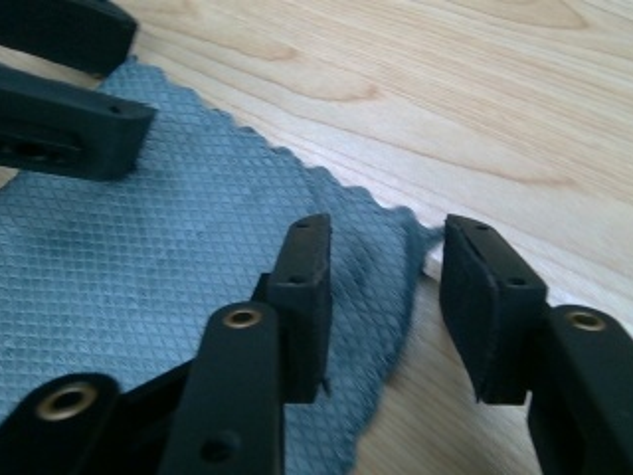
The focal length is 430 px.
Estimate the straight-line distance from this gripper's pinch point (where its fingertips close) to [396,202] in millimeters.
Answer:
19

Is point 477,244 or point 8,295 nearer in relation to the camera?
point 477,244

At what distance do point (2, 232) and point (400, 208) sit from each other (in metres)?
0.11

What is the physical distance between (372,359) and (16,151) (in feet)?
0.33

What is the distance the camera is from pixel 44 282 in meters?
0.12

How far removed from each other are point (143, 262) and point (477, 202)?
0.10 meters

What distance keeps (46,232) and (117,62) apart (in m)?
0.06

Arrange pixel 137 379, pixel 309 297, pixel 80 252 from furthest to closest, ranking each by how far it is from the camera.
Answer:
1. pixel 80 252
2. pixel 137 379
3. pixel 309 297

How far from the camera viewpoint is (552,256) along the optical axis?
0.355 ft

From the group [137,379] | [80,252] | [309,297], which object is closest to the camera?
[309,297]

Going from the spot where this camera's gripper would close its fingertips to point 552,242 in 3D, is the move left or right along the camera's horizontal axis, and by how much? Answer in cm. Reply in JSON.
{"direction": "right", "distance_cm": 4.5}

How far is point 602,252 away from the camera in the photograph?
0.11m

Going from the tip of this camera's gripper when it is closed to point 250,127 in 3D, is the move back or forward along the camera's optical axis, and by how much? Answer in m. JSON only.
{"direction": "forward", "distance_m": 0.026}

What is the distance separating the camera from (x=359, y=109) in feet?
0.45

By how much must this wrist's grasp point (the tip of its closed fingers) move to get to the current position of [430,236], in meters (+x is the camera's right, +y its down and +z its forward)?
(0.012, -0.007, 0.002)

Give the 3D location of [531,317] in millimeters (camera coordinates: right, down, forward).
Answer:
(34, 13, 65)

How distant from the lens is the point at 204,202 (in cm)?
12.9

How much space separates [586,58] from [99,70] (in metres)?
0.16

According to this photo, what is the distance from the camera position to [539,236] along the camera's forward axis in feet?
0.36

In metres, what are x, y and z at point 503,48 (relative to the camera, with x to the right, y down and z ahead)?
(0.063, -0.063, 0.139)

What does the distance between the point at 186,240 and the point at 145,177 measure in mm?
26

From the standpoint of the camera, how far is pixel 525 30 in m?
0.14

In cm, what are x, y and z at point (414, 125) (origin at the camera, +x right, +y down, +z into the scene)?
(3.0, -3.5, 13.1)

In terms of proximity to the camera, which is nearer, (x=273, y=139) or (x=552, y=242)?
(x=552, y=242)

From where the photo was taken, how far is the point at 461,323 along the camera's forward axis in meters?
0.08

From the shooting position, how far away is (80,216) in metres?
0.13

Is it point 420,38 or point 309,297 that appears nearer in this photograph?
point 309,297
